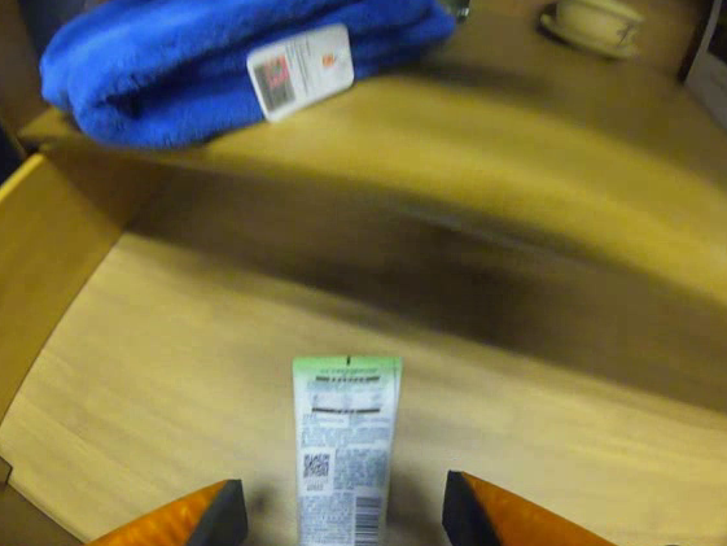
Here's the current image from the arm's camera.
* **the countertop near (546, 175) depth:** 0.157 m
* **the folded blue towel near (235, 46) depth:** 0.137 m
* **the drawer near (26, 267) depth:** 0.221 m
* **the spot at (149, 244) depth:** 0.307 m
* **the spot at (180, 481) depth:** 0.196 m
